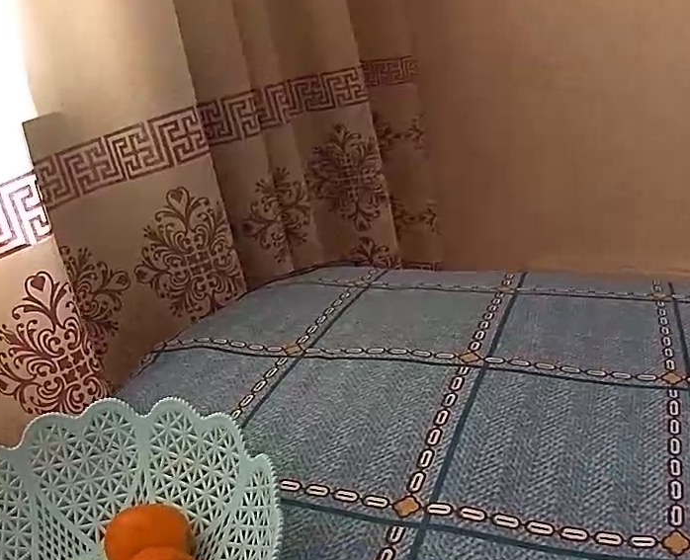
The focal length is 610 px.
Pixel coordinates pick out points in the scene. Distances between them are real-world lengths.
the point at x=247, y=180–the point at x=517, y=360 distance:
0.37 m
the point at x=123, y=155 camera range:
0.54 m
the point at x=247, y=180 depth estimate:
0.63 m
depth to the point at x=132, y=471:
0.29 m
